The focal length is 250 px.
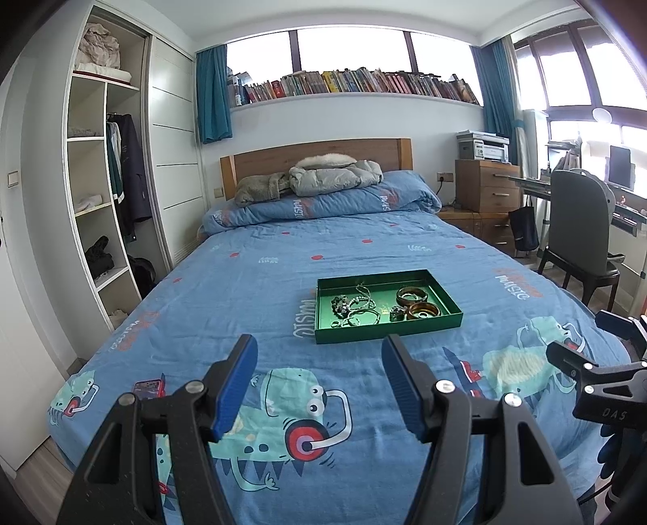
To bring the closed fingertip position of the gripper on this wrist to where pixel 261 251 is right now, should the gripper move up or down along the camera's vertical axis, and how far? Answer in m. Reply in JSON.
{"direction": "up", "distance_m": 0.122}

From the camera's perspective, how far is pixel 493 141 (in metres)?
1.479

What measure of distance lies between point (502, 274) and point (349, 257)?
0.527m

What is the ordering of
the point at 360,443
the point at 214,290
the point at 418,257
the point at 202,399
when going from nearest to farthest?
the point at 202,399
the point at 360,443
the point at 214,290
the point at 418,257

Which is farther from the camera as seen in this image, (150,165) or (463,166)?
(463,166)

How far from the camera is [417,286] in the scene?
0.613 meters

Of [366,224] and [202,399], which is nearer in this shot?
[202,399]

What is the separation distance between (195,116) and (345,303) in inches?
84.47

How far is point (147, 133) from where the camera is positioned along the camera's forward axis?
1.093 metres

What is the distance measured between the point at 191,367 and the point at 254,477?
26.9cm

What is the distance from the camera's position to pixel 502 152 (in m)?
1.505

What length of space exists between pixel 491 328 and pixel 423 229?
801 mm

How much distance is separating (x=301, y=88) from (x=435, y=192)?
1.470 metres

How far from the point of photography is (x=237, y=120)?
171.3 cm

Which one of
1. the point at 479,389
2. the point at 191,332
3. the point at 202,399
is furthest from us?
the point at 191,332

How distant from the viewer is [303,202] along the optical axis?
4.847 ft

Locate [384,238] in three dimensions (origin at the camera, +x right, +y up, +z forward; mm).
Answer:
(271, 142, 1024)

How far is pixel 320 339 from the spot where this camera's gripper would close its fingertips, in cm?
33.8

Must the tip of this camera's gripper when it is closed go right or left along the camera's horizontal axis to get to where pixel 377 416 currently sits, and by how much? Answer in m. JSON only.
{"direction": "right", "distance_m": 0.082}

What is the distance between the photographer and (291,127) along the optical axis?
175.7cm

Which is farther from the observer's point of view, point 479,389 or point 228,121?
point 228,121

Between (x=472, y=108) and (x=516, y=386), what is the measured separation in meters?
2.438

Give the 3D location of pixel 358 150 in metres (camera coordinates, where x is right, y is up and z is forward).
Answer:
(0.305, 0.964, 1.788)

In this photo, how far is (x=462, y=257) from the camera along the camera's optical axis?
2.522 ft

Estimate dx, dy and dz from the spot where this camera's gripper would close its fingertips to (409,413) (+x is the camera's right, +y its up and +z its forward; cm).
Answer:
(3.3, -1.8, -5.3)

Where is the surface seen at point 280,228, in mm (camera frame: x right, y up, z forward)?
(-221, 239, 1340)

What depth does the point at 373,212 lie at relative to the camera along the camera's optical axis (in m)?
1.506
